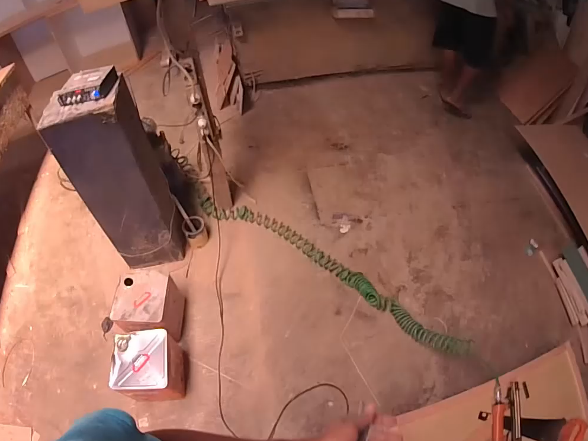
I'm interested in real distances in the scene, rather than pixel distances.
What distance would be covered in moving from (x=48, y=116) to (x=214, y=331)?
42.25 inches

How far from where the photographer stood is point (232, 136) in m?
2.145

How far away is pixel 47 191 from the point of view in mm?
1891

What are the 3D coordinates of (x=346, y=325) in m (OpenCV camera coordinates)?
(0.225, 0.426, 1.455)

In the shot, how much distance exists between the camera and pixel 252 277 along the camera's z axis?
5.232 ft

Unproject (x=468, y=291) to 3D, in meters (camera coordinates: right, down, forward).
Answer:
(0.827, 0.310, 1.538)

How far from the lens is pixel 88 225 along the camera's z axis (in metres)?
1.781

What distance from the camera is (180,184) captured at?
1.818 meters

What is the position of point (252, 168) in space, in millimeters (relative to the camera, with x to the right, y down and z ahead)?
(-228, -290, 2002)

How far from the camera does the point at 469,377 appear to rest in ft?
4.228

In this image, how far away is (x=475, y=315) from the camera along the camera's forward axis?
145.7 centimetres

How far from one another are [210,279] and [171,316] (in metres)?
0.295

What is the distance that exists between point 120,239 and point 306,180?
0.991m

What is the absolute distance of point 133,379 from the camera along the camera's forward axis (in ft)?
3.545

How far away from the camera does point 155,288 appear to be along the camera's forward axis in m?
1.316

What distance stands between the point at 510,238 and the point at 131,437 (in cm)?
200.5

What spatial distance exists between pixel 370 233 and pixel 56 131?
140.6 cm
